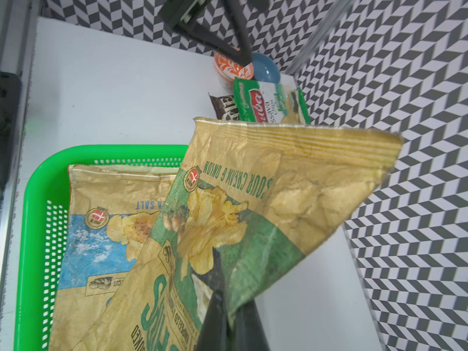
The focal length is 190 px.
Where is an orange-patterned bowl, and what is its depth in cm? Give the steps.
Pixel: (229, 71)
Opposite edges: (215, 67), (250, 79)
Apparent size = sqrt((250 - 215)^2 + (79 - 67)^2) = 37 px
Actual size: about 11.1 cm
Depth = focal length * actual size / apparent size = 190 * 11.1 / 37 = 57.0 cm
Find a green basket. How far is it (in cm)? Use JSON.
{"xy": [48, 192], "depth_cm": 26.2}
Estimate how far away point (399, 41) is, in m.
0.429
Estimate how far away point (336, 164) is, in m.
0.075
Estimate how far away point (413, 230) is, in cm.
41.3
